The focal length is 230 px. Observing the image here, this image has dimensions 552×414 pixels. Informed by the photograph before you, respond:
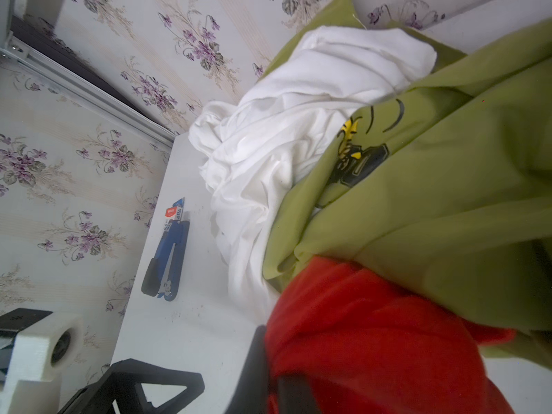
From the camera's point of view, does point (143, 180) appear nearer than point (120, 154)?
No

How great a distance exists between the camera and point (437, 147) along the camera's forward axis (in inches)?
6.85

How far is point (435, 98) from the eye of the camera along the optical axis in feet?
0.646

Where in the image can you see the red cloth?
(364, 341)

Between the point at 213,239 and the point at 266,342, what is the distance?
0.387m

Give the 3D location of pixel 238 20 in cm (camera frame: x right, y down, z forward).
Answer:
(-6.5, -29.7, 39.2)

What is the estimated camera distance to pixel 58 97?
532 millimetres

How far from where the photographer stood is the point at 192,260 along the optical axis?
0.469 metres

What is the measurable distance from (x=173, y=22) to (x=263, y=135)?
35.2 centimetres

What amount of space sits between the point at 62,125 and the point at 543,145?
0.794 m

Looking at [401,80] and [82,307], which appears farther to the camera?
[82,307]

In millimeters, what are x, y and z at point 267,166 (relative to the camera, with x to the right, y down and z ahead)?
(-9, -40, 243)

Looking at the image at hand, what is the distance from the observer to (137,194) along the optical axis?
0.666 meters

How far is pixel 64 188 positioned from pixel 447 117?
28.68 inches

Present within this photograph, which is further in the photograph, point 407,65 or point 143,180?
point 143,180

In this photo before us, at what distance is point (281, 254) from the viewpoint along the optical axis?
21.3cm

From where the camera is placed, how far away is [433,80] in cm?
19.4

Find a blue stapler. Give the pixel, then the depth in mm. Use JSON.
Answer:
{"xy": [167, 258], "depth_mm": 470}

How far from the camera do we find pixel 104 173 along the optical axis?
1.974 feet

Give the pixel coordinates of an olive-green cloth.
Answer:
(453, 200)
